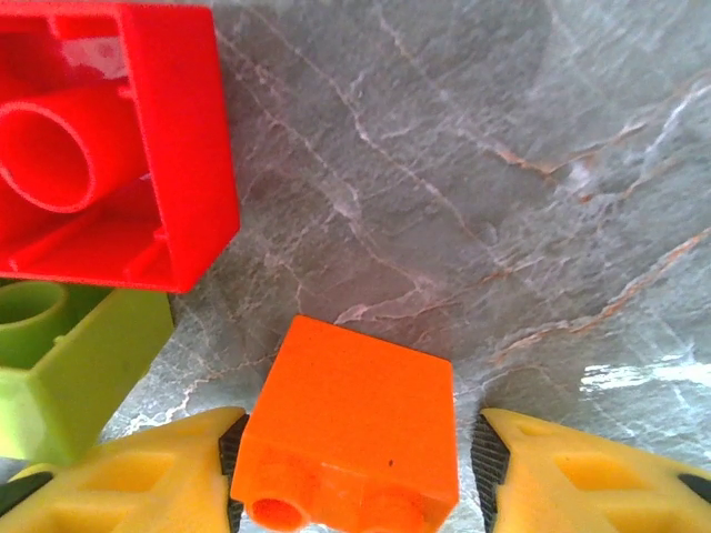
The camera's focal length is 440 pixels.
Is the gripper positioned left of the red plastic brick located at (127, 166)? (yes/no)
=> no
If the robot picked up the small orange plastic brick located at (349, 446), would it need to carry it left or right to reach the red plastic brick located at (127, 166)?
=> left
Vertically in the frame, which direction is the small orange plastic brick located at (349, 446) from the red plastic brick located at (127, 166): down or up?
=> down
